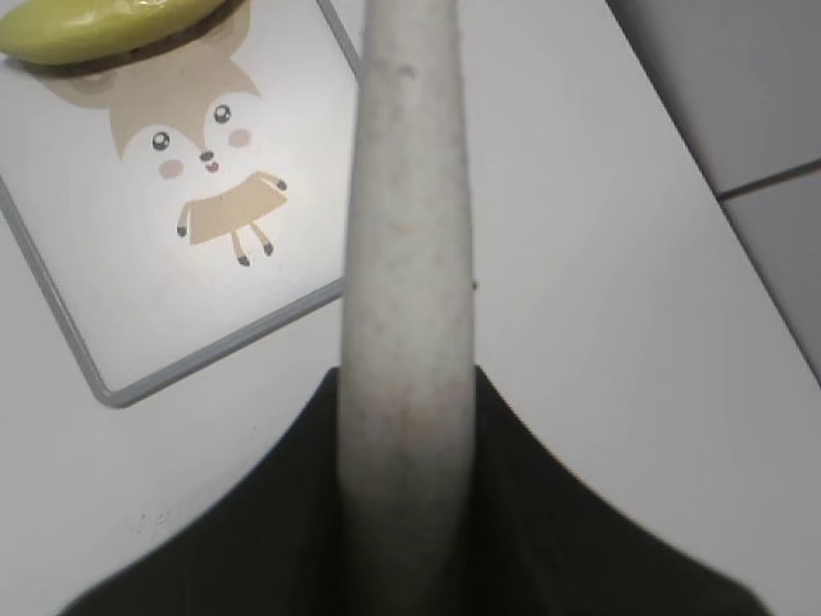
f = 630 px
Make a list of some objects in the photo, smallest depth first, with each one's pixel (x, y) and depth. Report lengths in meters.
green banana: [42, 32], 0.340 m
white cutting board: [180, 207], 0.373 m

